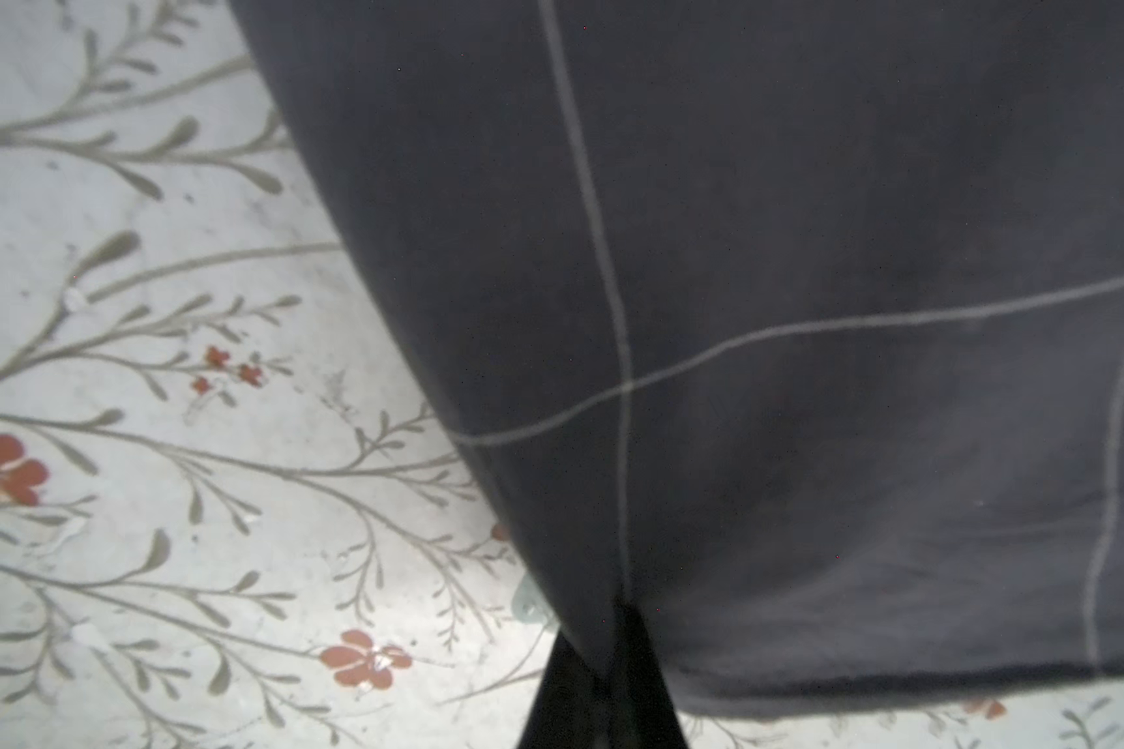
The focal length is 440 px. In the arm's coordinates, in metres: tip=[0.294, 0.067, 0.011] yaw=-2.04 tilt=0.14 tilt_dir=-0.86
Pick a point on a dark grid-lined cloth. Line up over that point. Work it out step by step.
Dark grid-lined cloth: at (810, 278)
Where the gripper would land: (610, 607)
Offset right in the picture ~ 0.031 m
Offset up in the picture ~ 0.071 m
Picture right, in the arm's axes = (cos(yaw), sin(yaw)) = (cos(-2.04), sin(-2.04)) = (-0.452, -0.892)
Picture up, in the arm's axes = (-sin(yaw), cos(yaw)) = (0.892, -0.452)
Move = offset right * picture right + offset up * picture up = 0.031 * (-0.452, -0.892) + 0.071 * (0.892, -0.452) = (0.049, -0.060) m
Target = tip + move = (0.294, 0.067) + (0.049, -0.060) = (0.343, 0.007) m
Length of the move = sqrt(0.049**2 + (-0.060)**2) = 0.077 m
Lined up before the move (within 0.02 m)? 0.077 >= 0.02, so no
